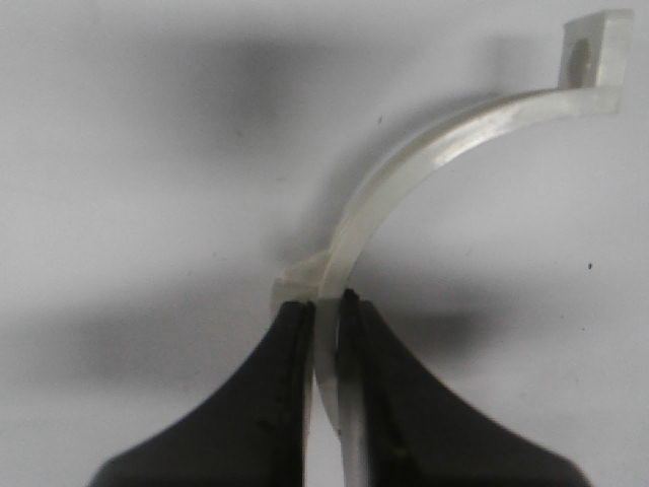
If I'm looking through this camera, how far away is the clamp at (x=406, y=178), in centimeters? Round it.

around 13 centimeters

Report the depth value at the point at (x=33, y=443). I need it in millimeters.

around 146 millimeters

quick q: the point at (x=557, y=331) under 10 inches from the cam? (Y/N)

Y

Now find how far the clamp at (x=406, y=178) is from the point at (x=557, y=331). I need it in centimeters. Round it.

around 9 centimeters

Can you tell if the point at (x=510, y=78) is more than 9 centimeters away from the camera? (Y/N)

Y

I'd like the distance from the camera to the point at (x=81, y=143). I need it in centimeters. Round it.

around 13 centimeters

